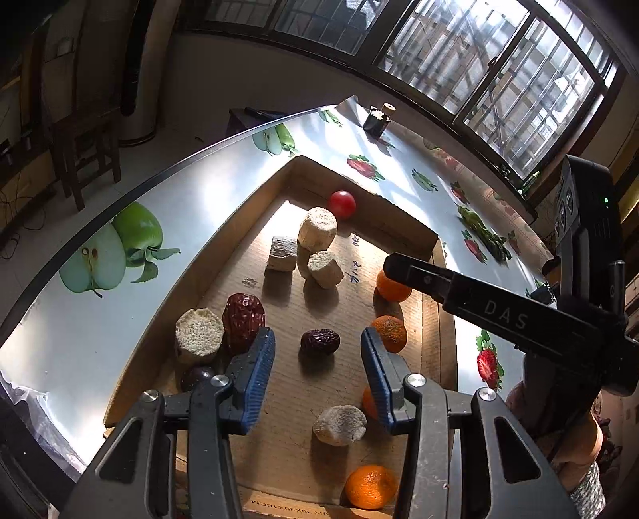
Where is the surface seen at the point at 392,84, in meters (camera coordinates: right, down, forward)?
(0.409, -1.018, 1.031)

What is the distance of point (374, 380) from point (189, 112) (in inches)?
75.42

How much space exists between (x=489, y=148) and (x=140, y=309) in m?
1.606

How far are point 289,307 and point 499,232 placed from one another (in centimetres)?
72.3

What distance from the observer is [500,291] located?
74 millimetres

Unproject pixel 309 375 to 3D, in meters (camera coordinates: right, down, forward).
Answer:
(-0.006, 0.073, 0.157)

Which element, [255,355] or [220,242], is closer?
[255,355]

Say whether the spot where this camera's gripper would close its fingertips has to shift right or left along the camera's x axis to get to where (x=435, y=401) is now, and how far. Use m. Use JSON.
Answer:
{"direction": "right", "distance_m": 0.036}

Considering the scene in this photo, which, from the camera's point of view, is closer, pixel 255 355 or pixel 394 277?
pixel 255 355

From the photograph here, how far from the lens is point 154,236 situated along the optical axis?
16.0 centimetres

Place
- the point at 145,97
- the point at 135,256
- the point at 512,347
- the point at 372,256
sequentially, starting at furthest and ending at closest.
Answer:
the point at 145,97
the point at 512,347
the point at 372,256
the point at 135,256

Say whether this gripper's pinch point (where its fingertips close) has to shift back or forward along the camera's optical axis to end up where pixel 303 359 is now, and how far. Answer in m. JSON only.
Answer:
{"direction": "forward", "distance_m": 0.032}

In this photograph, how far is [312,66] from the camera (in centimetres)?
97.4

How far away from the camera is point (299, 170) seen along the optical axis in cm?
26.8

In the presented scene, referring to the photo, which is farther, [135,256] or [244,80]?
[244,80]

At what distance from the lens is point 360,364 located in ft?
0.580

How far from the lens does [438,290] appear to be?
11.1 cm

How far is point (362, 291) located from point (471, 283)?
0.141 m

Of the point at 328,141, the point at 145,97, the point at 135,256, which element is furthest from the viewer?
the point at 145,97

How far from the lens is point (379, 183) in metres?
0.385

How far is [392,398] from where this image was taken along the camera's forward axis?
0.068m

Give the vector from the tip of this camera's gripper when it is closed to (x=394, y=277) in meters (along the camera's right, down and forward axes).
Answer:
(0.050, -0.029, 0.024)

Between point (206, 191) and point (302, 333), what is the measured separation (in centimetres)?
15.4

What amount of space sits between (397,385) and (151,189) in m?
0.214

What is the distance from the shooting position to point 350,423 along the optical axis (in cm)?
11.8

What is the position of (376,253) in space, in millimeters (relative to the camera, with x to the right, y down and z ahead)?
(63, -17, 262)

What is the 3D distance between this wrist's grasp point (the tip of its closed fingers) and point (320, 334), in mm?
32
